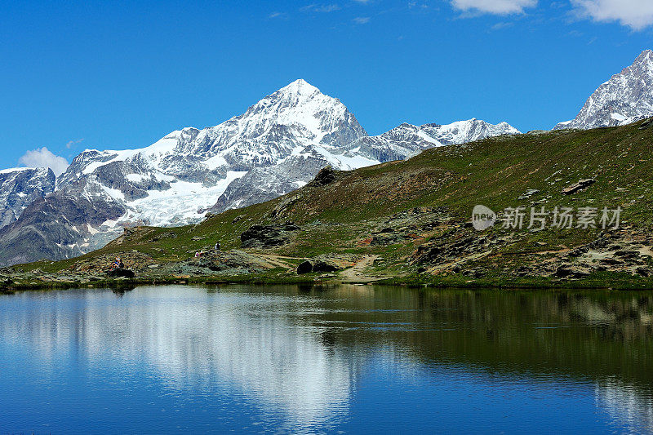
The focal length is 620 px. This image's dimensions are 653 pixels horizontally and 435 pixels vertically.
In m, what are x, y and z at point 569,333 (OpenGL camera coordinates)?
(23.24, -11.09, -59.62)

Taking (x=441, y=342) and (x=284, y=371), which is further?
(x=441, y=342)

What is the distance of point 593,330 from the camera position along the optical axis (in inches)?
2377

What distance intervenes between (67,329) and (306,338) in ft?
99.4

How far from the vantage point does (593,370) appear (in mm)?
45688

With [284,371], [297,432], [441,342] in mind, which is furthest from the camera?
[441,342]

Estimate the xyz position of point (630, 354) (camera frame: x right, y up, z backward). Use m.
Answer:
(24.43, -11.02, -50.06)

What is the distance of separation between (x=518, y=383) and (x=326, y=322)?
3254 cm

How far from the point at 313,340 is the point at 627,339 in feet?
94.1

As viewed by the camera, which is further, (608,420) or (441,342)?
(441,342)

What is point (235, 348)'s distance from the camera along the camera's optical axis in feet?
193

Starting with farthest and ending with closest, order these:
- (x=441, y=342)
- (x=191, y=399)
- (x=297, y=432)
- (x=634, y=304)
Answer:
(x=634, y=304) → (x=441, y=342) → (x=191, y=399) → (x=297, y=432)

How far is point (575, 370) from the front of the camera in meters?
45.9

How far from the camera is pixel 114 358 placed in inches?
2180

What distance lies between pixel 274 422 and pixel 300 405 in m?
3.70

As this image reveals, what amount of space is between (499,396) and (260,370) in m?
18.7

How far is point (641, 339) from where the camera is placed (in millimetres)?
55219

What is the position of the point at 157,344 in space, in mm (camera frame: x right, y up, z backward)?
(-16837, -12658, -61938)

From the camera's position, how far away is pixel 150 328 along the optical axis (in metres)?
73.2

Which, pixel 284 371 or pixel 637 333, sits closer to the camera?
pixel 284 371

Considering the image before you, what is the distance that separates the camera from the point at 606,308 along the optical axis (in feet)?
241

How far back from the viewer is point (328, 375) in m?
46.9

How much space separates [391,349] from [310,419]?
19860mm
